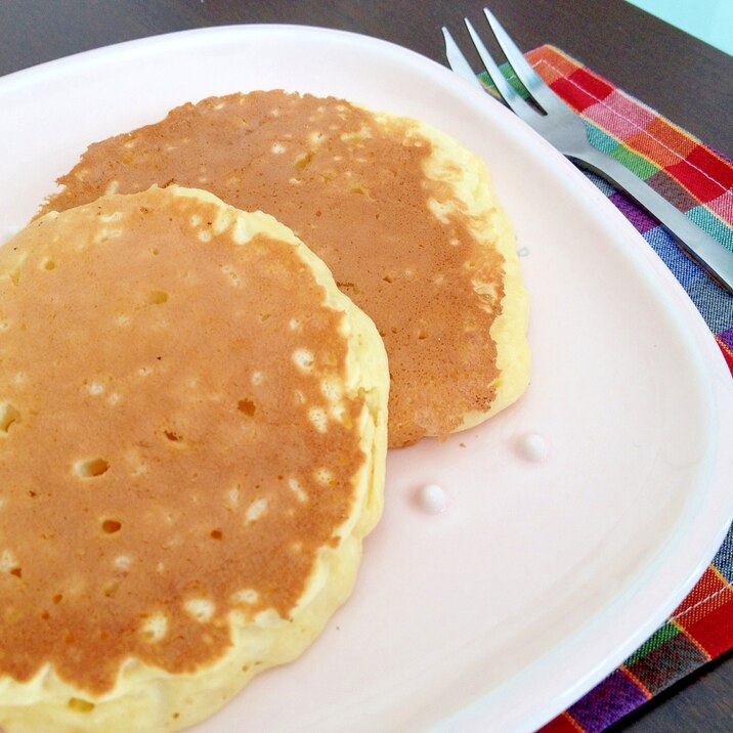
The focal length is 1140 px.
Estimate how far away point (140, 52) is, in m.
0.308
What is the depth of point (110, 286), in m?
0.242
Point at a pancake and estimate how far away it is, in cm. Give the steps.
Position in the image: (362, 230)
Opposite edges: (178, 108), (526, 349)
Span in the image = sqrt((526 - 178)**2 + (349 - 108)**2) = 423 px
Actual span ~ 9.9 cm
Depth = focal length * actual span / span in the image = 1140 * 9.9 / 423 = 26.7 cm
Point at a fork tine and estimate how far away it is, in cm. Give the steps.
Position in the image: (521, 66)
Opposite edges: (483, 8), (550, 106)
Span in the image = sqrt((550 - 483)**2 + (106 - 8)**2) = 119 px
Actual span ~ 3.4 cm
Depth = focal length * actual span / span in the image = 1140 * 3.4 / 119 = 32.6 cm
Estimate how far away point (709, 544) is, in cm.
23.3
